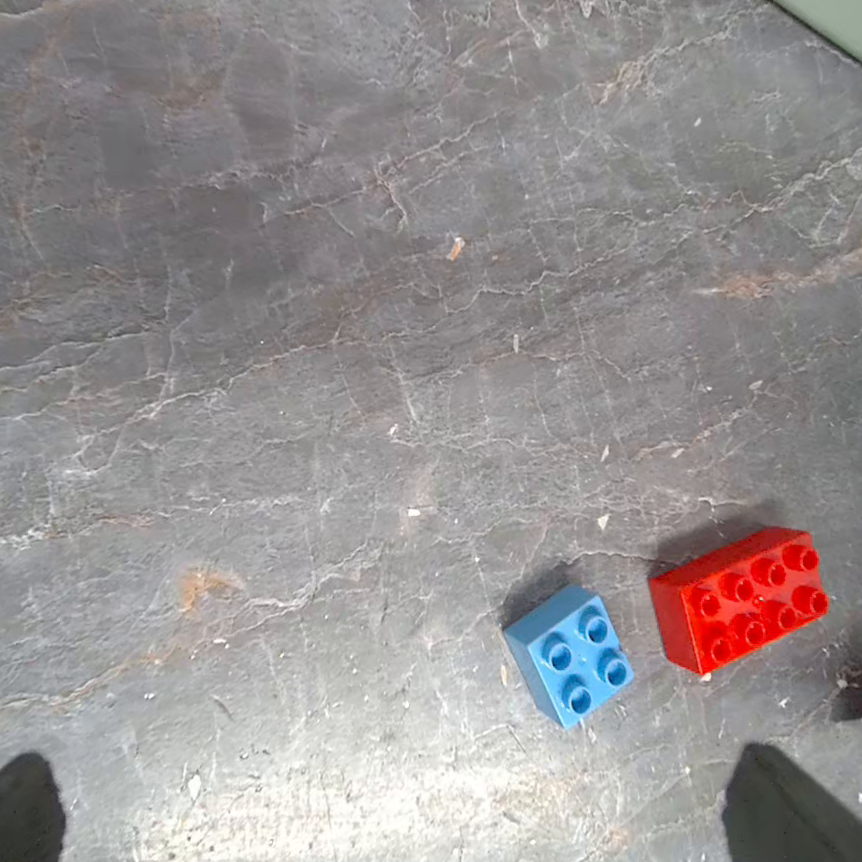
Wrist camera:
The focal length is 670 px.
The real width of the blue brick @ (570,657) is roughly 3.4 centimeters.
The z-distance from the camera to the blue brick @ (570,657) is 22.6 centimeters.
